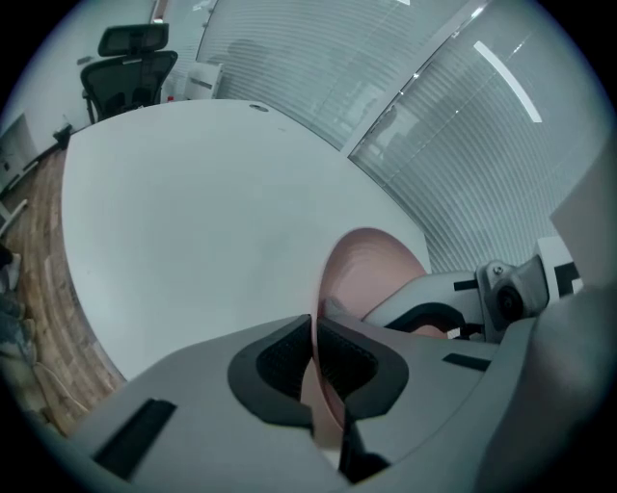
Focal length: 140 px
Where along the depth axis is the pink plate seen at (373, 275), counting from the camera? Answer: 0.176 metres
How far into the scene is the white worktop seen at (212, 193), counting from the camera? Answer: 0.141 metres
For this image, is the surface at (329, 335) less than 0.16 metres away from the camera? (yes/no) Answer: yes
I'm wondering how far the white worktop seen at (212, 193) is from the pink plate seen at (373, 275). Answer: 0.217 metres
In this picture, how far from the camera is the surface at (356, 258)? Answer: 0.173 metres
Distance of the surface at (180, 243) from the lens? Answer: 0.103 metres
What distance separates the surface at (329, 293) from the camera? Answer: 0.147 metres
